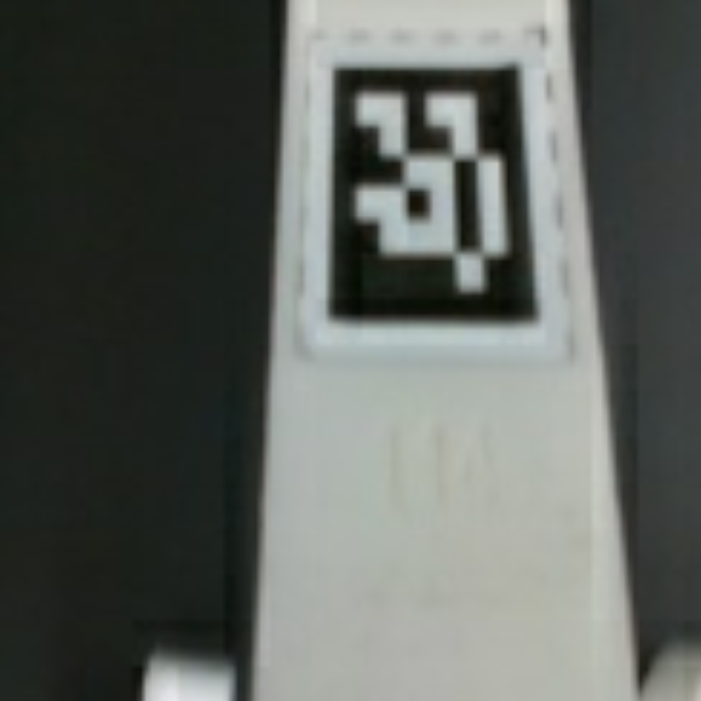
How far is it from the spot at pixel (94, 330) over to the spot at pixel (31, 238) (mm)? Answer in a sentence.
From the spot at pixel (94, 330) to the spot at pixel (31, 238) it is 21 mm.

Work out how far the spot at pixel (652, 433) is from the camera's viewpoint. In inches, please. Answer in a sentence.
The range from the camera to the spot at pixel (652, 433) is 10.3 in.

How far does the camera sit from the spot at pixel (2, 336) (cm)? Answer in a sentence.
The distance from the camera to the spot at pixel (2, 336) is 23.9 cm.

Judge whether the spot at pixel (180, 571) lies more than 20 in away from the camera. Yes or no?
No.

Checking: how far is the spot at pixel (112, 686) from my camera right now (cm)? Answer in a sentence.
The distance between the lens and the spot at pixel (112, 686) is 23.6 cm.

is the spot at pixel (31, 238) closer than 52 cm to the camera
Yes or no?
Yes.

